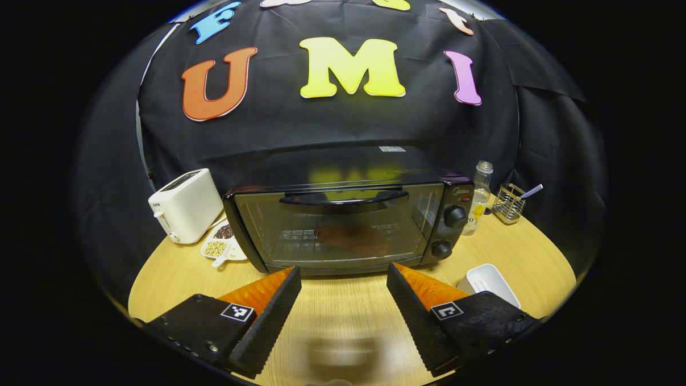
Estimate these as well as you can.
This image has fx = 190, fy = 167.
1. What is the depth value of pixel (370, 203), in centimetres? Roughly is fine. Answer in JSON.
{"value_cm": 17}
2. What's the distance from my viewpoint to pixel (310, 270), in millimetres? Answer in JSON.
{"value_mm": 252}
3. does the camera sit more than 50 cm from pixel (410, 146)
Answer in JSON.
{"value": false}
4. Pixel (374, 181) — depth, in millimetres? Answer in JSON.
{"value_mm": 193}
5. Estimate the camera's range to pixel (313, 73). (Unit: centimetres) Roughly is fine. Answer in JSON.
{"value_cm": 43}
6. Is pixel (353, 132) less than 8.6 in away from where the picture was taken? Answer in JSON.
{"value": false}
